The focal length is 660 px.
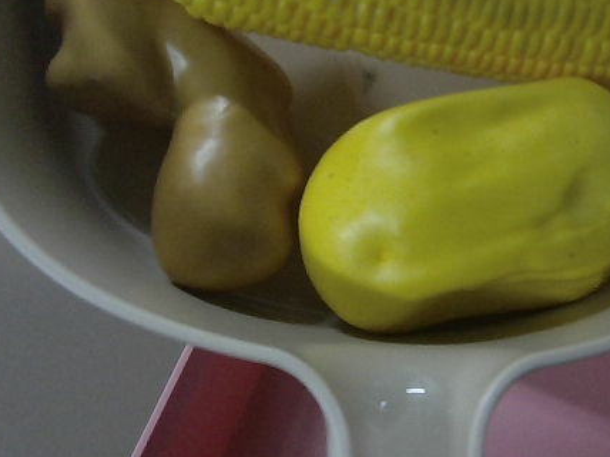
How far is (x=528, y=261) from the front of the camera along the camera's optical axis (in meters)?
0.139

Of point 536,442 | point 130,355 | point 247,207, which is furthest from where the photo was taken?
point 130,355

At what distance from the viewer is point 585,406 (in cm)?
35.9

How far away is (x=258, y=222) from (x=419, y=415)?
6.0 cm

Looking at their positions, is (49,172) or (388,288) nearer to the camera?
(388,288)

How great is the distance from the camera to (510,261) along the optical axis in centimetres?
13.9

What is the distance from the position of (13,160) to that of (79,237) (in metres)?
0.025

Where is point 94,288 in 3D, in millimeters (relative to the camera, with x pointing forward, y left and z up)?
(135, 42, -12)

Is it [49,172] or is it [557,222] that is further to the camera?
[49,172]

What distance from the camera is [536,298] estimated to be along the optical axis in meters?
0.146

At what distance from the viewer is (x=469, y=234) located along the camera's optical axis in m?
0.137

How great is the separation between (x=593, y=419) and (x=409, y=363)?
0.916ft

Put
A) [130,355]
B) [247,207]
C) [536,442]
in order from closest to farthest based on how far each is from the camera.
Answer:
[247,207], [536,442], [130,355]

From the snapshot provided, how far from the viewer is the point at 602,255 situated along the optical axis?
143mm

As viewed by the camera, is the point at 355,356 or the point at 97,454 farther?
the point at 97,454

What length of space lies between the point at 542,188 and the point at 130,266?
9.6 centimetres

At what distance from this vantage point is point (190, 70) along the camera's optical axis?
0.163 meters

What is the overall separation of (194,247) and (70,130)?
2.07 inches

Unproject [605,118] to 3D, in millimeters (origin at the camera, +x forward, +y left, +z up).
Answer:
(146, -68, 25)

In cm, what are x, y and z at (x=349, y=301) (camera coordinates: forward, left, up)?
(14.6, -1.0, -1.6)

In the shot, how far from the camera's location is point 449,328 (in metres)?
0.150

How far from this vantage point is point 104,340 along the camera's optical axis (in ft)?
1.334

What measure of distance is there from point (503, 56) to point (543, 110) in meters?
0.019
